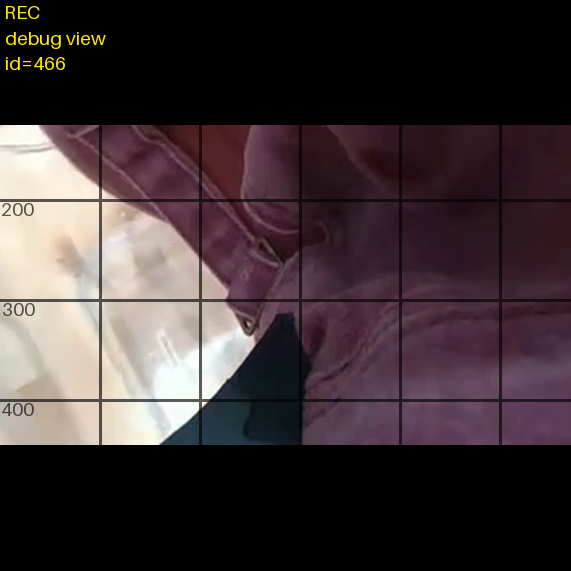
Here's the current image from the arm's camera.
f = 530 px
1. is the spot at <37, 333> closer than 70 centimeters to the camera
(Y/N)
Y.
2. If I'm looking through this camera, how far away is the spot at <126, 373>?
28.4 centimeters.
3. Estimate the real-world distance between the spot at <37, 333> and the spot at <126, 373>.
5.6 centimeters.
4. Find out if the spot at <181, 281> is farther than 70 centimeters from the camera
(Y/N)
N.
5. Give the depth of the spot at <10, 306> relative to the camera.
29.3 centimeters.
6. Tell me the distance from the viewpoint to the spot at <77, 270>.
29.7 centimeters.
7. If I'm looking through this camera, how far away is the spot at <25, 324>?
29.1 centimeters.
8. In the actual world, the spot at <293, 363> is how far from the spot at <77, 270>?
24.7 centimeters.
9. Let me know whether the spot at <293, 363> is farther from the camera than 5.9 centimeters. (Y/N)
Y.
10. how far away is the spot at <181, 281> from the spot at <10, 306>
9.9 centimeters.
